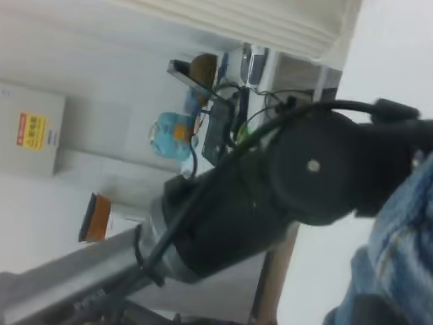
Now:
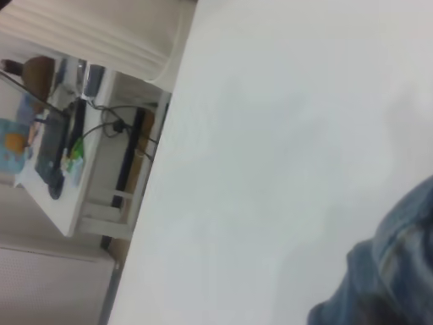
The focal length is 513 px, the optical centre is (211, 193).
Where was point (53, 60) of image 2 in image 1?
[216, 56]
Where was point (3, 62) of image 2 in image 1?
[172, 62]
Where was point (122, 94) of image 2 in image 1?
[283, 79]
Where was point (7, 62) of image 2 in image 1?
[175, 62]
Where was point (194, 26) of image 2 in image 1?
[364, 3]
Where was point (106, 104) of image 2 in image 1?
[269, 89]
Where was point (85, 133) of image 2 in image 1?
[250, 117]
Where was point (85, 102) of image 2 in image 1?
[249, 90]
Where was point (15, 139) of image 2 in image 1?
[183, 129]
